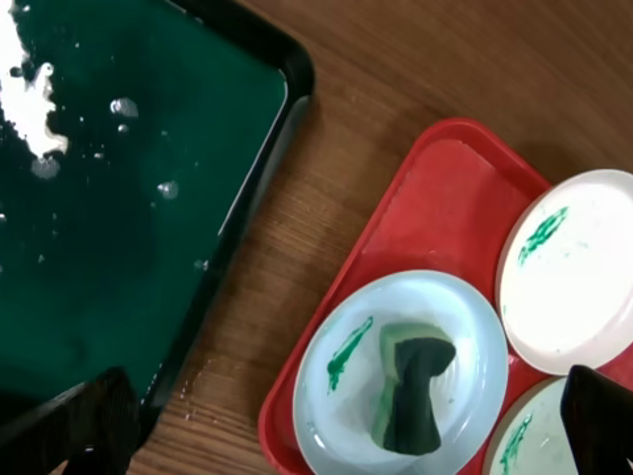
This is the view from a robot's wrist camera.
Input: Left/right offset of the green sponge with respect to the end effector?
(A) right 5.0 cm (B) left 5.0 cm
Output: A
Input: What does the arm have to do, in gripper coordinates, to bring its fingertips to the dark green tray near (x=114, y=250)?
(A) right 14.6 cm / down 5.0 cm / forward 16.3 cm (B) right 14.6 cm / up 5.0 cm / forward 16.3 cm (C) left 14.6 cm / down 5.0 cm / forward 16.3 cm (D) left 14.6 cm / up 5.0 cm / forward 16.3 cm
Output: C
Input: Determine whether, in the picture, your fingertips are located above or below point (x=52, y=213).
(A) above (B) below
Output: B
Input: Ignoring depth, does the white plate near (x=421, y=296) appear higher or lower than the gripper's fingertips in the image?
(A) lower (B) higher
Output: B
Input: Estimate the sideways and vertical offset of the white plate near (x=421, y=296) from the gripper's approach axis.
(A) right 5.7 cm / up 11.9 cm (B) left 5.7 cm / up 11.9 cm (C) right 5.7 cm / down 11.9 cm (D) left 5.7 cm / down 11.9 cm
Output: C
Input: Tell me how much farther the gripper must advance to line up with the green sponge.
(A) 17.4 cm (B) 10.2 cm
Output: A
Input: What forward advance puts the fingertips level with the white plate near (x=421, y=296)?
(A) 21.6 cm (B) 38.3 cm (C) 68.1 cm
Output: A
